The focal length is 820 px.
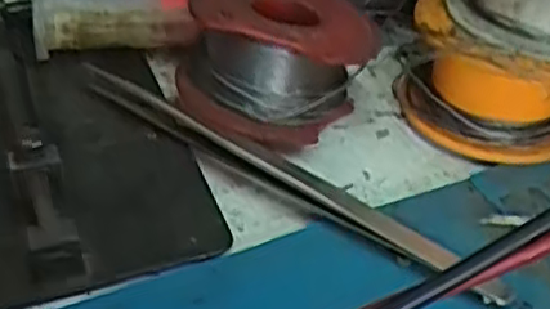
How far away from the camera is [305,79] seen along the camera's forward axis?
0.207 m

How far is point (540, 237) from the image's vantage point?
0.123 meters

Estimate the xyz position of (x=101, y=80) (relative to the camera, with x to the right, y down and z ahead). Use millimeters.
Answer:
(-48, -20, 229)

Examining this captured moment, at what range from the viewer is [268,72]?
8.44 inches

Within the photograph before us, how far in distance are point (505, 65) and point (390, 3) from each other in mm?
60

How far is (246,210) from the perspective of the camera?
205 mm

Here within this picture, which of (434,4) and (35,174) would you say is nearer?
(35,174)

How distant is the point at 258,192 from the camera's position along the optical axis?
0.682ft

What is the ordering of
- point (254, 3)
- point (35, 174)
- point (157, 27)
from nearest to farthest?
point (35, 174)
point (254, 3)
point (157, 27)

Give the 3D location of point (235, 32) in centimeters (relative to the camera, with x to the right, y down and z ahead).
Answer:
(-1.0, -3.0, 20.4)

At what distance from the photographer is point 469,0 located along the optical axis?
0.225 m

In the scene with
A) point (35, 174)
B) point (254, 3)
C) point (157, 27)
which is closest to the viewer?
point (35, 174)

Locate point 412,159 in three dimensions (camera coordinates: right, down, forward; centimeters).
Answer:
(3.7, 0.1, 22.0)

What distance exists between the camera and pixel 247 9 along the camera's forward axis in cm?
21.3

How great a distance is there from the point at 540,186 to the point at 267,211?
0.235 feet

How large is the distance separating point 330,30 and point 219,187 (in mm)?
51

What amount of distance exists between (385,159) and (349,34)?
35 millimetres

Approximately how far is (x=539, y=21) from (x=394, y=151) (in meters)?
0.050

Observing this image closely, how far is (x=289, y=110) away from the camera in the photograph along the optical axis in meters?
0.216

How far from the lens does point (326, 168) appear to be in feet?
0.708

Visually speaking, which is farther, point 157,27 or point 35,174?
point 157,27

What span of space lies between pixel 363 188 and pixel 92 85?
82 mm

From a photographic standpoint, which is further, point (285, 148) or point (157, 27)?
point (157, 27)
